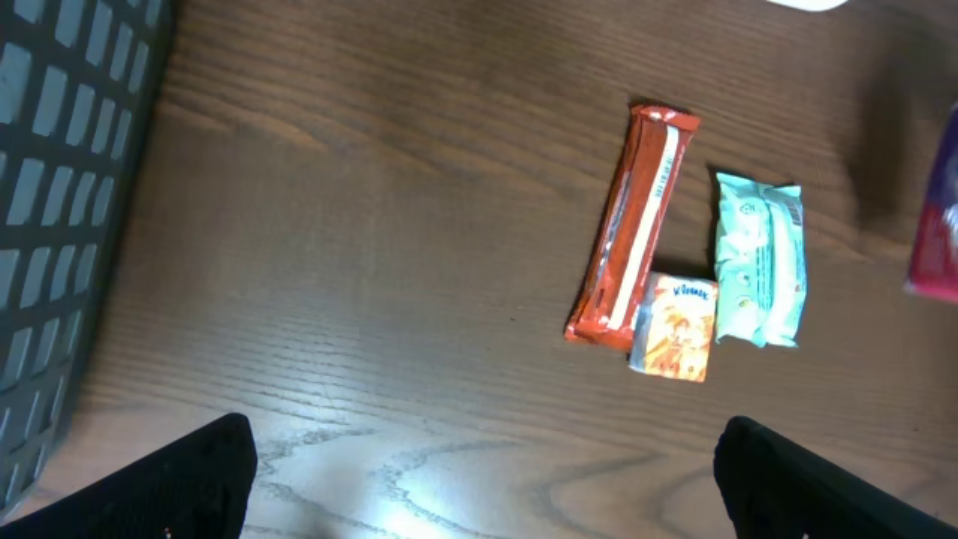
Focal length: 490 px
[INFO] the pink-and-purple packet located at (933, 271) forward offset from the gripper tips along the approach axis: 9.0 in
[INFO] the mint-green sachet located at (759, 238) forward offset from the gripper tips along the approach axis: 9.7 in
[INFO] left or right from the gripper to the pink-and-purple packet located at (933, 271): Right
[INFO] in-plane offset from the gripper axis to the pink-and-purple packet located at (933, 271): 12.3 in to the right / 2.9 in down
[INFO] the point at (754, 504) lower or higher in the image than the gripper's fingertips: Lower
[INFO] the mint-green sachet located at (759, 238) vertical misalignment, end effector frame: 2.3 in down
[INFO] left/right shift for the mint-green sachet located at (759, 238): 7.7 in to the right
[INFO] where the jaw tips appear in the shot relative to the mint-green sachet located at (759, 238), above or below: Below
